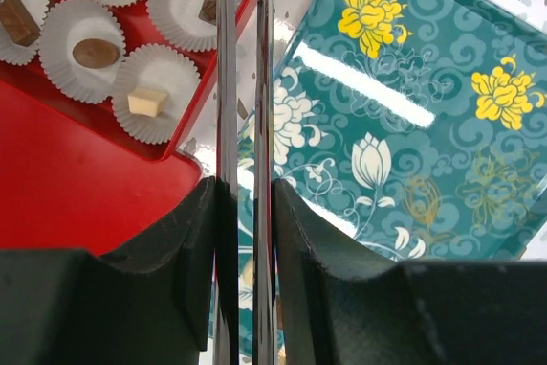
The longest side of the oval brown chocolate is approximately 0.040 m.
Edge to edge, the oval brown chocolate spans 0.024 m.
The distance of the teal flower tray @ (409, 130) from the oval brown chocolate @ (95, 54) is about 0.270 m.
